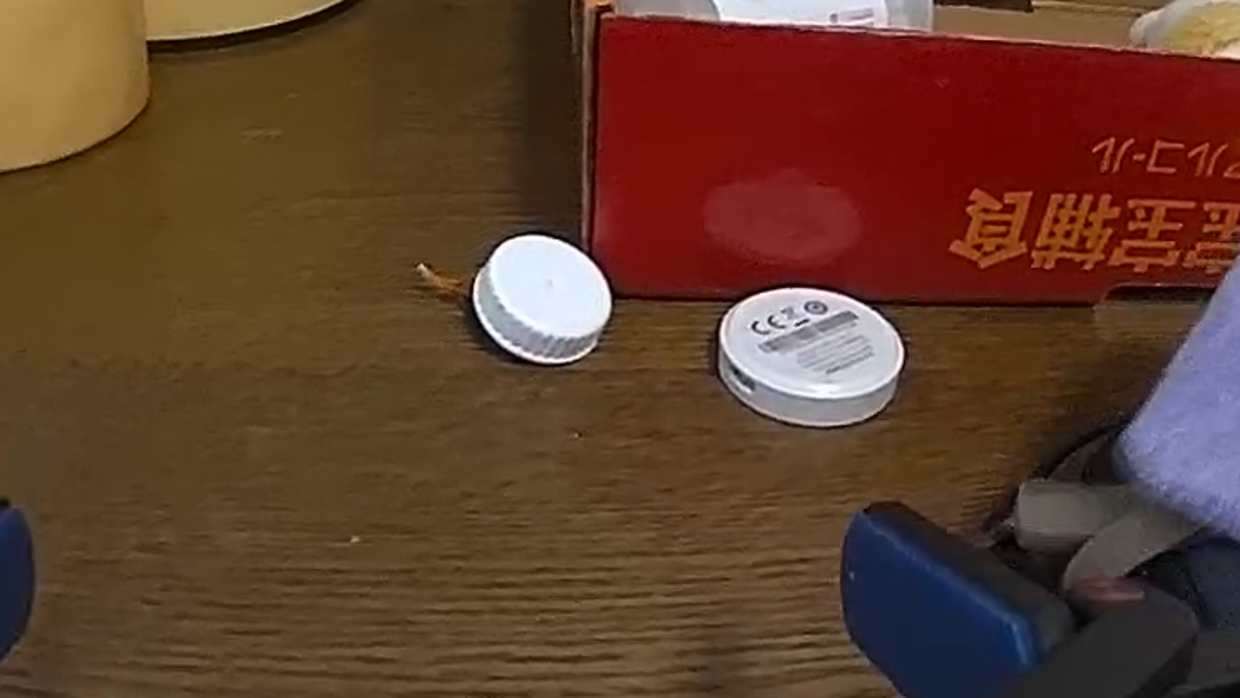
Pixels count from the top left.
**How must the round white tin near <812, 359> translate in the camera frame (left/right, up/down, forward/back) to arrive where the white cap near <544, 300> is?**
Left by 5.5 centimetres, up by 1.2 centimetres, forward by 1.2 centimetres.

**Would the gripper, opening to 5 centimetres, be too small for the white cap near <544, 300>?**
No.

